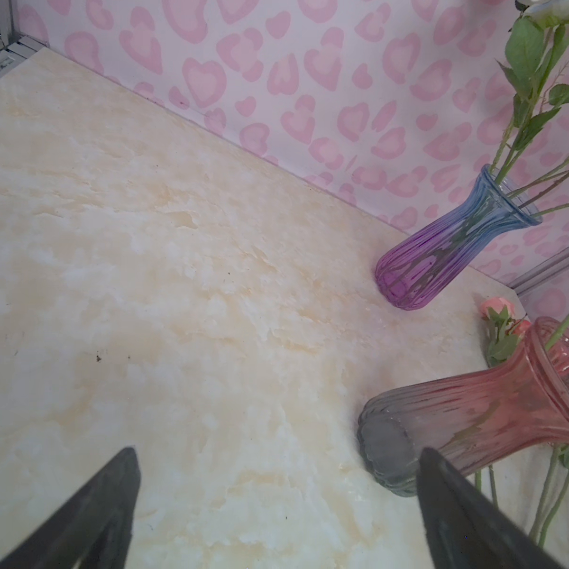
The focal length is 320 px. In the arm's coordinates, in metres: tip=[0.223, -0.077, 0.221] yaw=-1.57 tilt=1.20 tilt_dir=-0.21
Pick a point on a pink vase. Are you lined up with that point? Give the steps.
Pink vase: at (547, 398)
Going straight down, the gripper lands at: (138, 528)
Offset right in the image: about 0.218 m
Offset up in the image: about 0.060 m
Image right, in the arm's axes = (cos(yaw), sin(yaw)) = (cos(-1.57), sin(-1.57)) = (0.001, -1.000)
Image up, in the arm's axes = (-sin(yaw), cos(yaw)) = (1.000, 0.001)
Move = offset right * image right + offset up * image up = 0.218 * (0.001, -1.000) + 0.060 * (1.000, 0.001) = (0.060, -0.218) m
Target = tip + move = (0.223, -0.077) + (0.060, -0.218) = (0.283, -0.295) m
Distance to move = sqrt(0.060^2 + (-0.218)^2) = 0.226 m
Lined up (within 0.02 m)? 0.226 >= 0.02, so no
